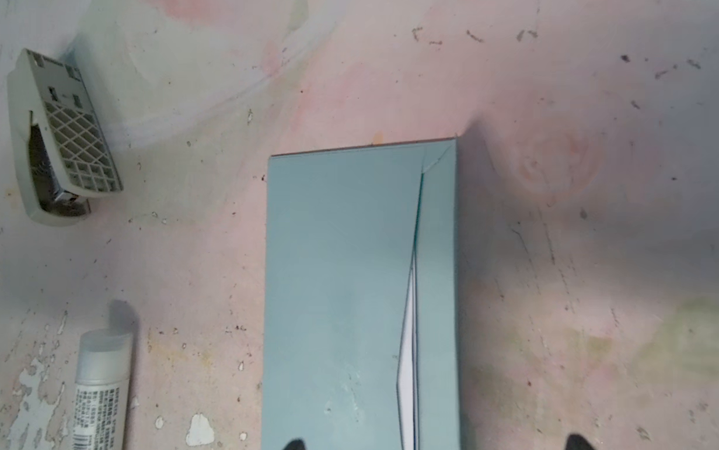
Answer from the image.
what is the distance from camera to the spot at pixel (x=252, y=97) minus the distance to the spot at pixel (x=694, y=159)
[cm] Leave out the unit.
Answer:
10.9
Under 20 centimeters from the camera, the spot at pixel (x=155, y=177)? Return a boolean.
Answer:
False
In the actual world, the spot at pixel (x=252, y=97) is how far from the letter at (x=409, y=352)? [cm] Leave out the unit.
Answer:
16.5
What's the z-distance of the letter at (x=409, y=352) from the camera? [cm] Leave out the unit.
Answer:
19.2
